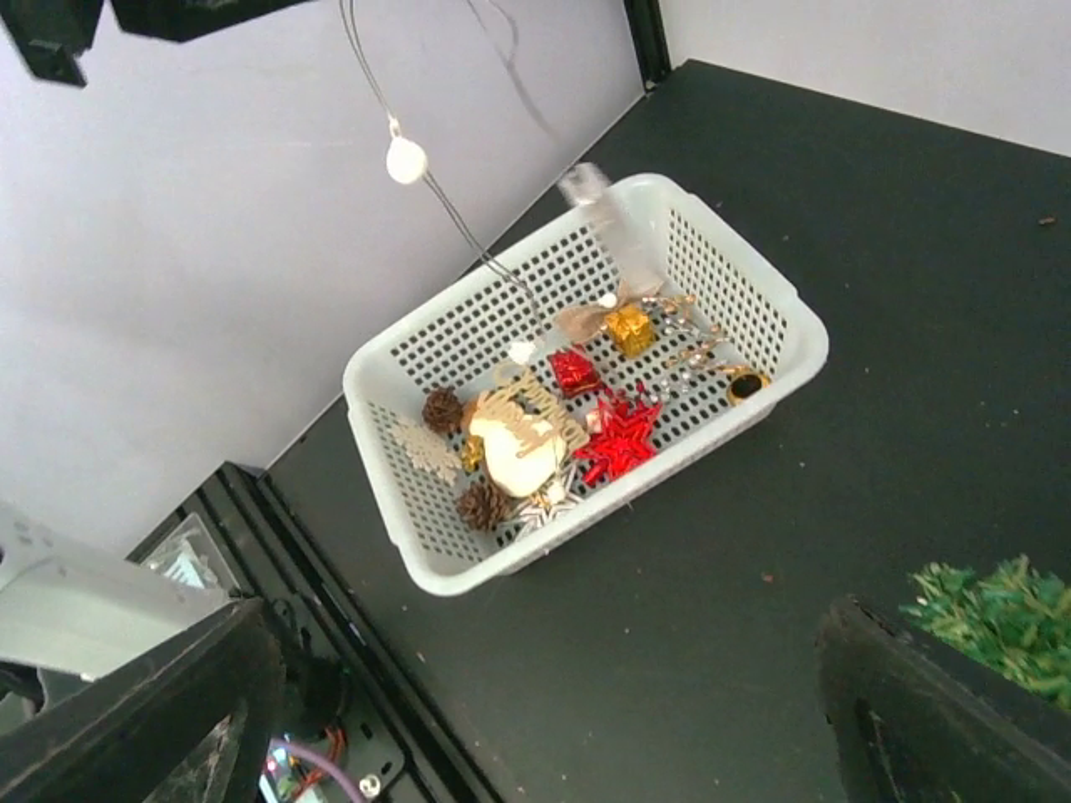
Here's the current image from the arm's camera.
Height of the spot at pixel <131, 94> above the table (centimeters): 33.4
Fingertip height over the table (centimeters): 42.8
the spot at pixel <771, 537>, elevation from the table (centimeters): 0.0
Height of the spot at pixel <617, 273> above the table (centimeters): 3.5
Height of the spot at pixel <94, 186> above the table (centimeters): 30.4
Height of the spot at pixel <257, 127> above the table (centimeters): 25.2
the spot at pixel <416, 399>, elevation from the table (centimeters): 4.2
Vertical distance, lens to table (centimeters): 52.2
